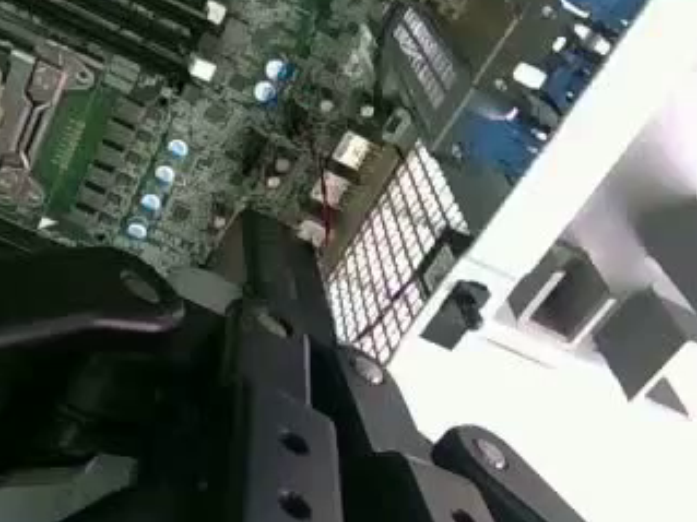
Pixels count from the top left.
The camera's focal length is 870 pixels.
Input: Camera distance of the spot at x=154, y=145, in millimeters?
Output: 344 mm.
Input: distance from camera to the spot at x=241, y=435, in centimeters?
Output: 9 cm.
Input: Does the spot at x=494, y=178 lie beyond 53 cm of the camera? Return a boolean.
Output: False
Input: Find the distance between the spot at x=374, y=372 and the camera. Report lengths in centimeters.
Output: 13 cm.
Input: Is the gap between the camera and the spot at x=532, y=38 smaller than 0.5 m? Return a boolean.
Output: True
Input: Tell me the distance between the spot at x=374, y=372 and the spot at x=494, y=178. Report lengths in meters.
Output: 0.13 m.
